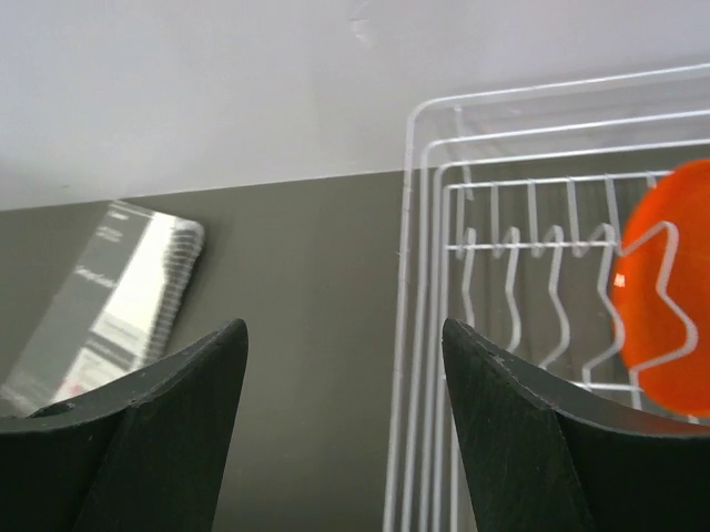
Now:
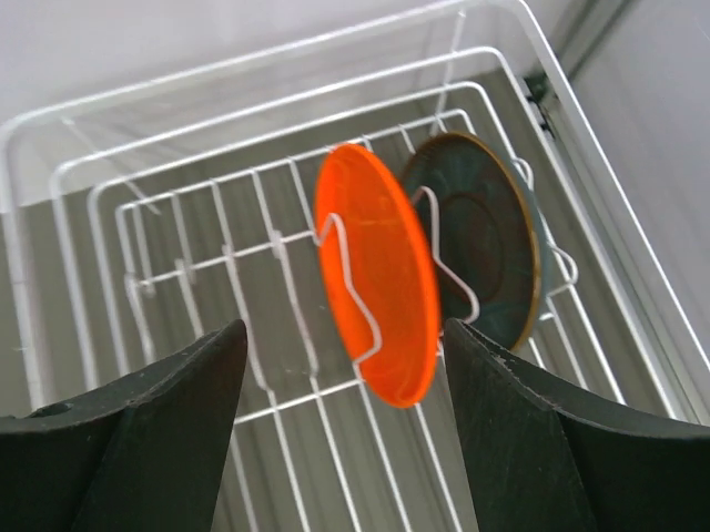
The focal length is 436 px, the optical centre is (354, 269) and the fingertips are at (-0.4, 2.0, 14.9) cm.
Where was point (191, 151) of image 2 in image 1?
[510, 153]
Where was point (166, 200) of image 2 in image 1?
[487, 188]
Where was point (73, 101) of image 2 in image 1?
[470, 94]
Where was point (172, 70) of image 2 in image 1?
[554, 80]
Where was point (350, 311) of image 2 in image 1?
[644, 318]
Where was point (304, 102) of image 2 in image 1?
[632, 127]
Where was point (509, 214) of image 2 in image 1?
out of view
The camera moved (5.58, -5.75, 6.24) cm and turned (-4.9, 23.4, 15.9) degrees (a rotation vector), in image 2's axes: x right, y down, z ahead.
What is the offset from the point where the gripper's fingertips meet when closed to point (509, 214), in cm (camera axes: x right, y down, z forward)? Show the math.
Match in image 1: out of view, so can't triangulate
Estimated depth ≈ 21.4 cm
Right of the camera = (x − centre x) × depth ÷ focal length = (509 − 354) × 21.4 ÷ 436 = 7.6 cm
Down from the camera = (y − centre y) × depth ÷ focal length = (214 − 269) × 21.4 ÷ 436 = -2.7 cm
Offset = (right, down, depth) − fingertips = (7.6, -2.7, 21.4) − (-0.4, 2.0, 14.9) = (8.0, -4.7, 6.5) cm
Between the fingers? no
